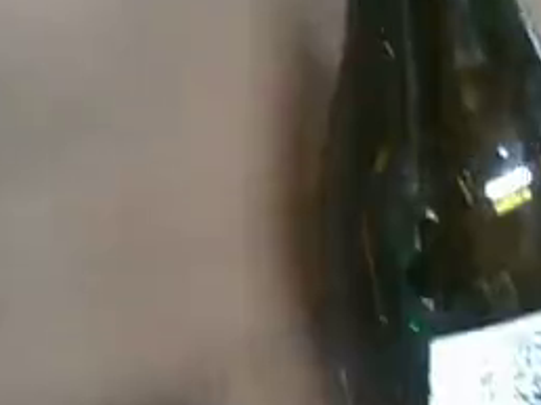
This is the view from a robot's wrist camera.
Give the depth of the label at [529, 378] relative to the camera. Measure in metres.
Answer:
0.205 m
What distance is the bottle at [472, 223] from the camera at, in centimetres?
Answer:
20.1 cm
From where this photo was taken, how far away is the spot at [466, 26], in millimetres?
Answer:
199 mm
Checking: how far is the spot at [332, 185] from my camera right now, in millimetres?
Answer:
226 mm
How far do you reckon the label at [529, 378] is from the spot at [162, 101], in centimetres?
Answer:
12.1 cm
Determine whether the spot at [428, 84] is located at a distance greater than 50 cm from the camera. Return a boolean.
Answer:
false
